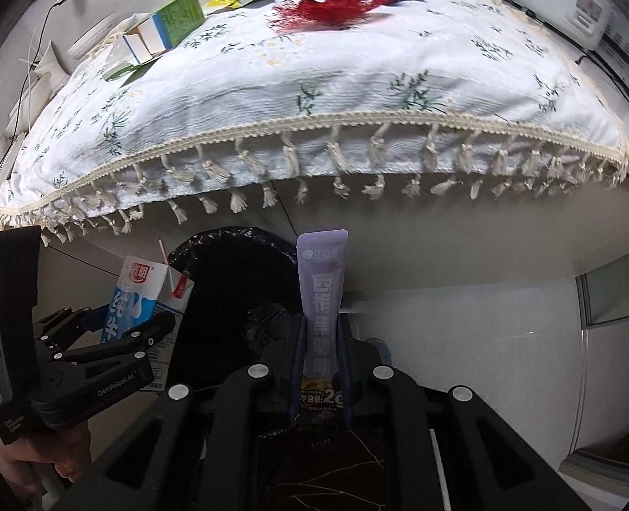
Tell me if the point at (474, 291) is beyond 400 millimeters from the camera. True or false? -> True
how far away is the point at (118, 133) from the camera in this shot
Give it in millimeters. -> I'd estimate 127 millimeters.
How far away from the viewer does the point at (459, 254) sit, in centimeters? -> Looks like 46.3 centimeters.
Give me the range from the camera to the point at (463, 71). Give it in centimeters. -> The camera is 10.2 centimeters from the point at (463, 71).
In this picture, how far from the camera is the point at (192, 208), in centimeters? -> It's roughly 23.2 centimeters from the lens.
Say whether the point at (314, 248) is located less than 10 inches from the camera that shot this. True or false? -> True
